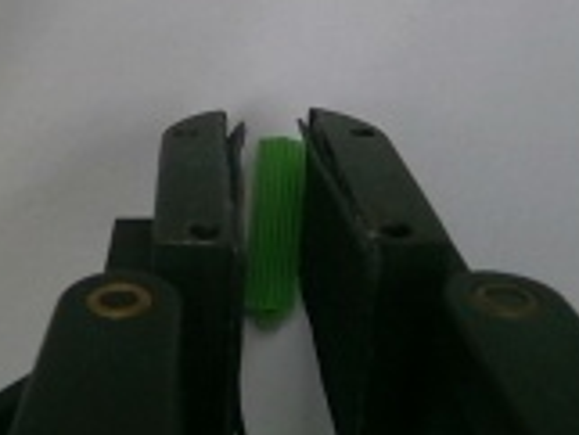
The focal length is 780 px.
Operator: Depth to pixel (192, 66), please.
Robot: About 11.7 cm from the camera.
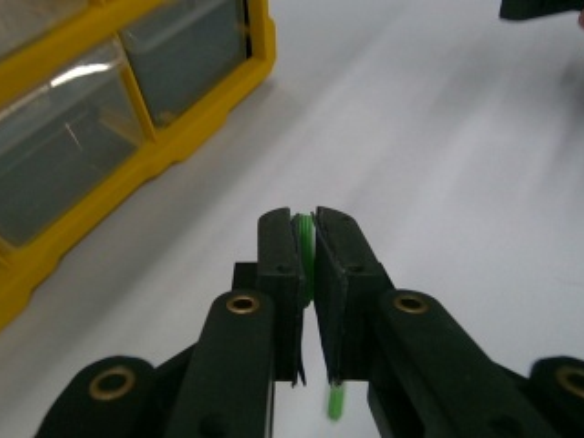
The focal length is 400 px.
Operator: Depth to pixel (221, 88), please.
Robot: About 30.7 cm from the camera.
